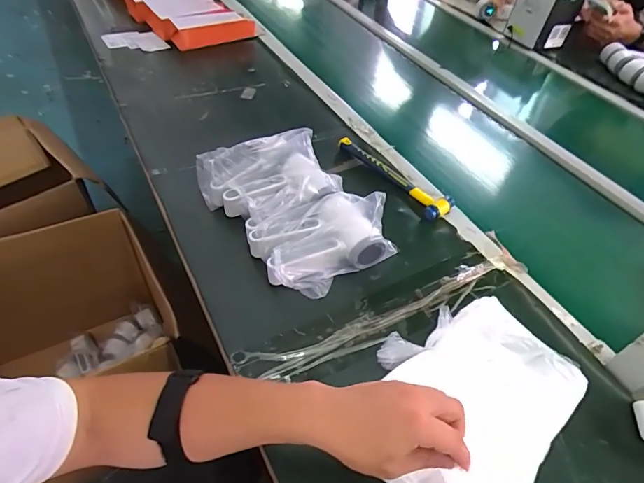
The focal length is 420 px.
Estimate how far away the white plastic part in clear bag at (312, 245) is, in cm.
58.5
